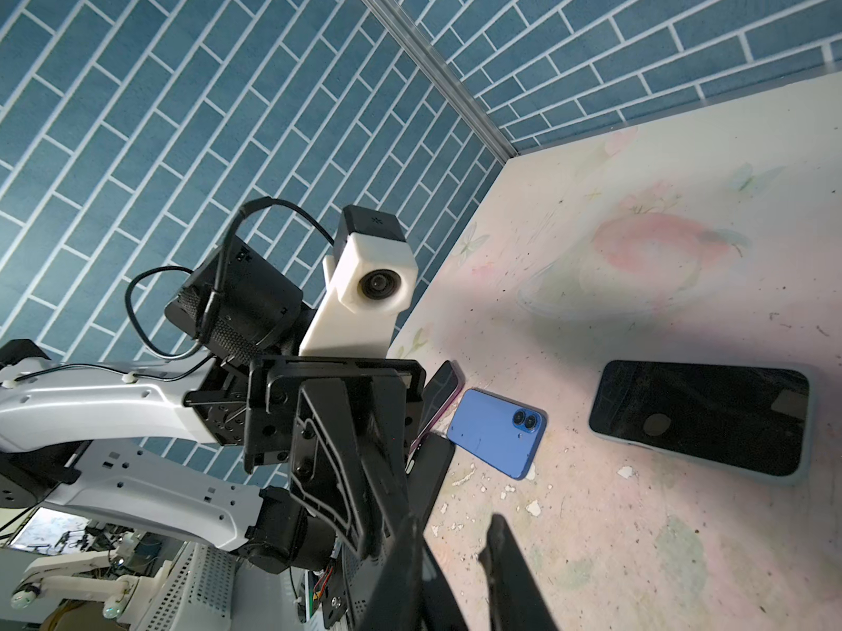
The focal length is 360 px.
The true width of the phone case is 0.071 m.
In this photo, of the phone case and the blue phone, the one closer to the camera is the phone case.
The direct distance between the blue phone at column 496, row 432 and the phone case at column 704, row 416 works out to 0.211 m.
